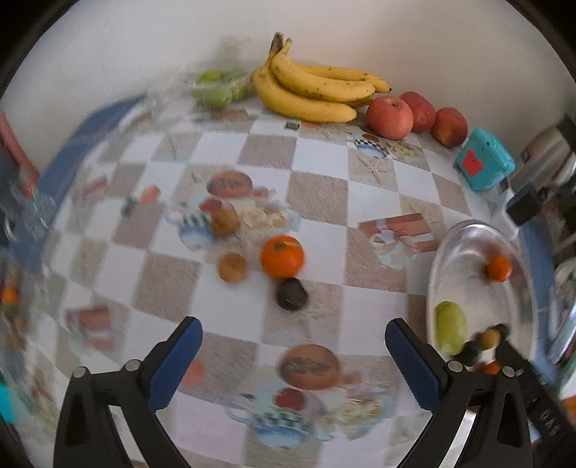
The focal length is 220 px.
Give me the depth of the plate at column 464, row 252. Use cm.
21.1 centimetres.
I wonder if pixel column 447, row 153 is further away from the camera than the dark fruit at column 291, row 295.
Yes.
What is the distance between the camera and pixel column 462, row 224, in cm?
19.2 centimetres.
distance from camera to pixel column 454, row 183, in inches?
10.3 inches.
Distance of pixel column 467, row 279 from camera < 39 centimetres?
Yes.
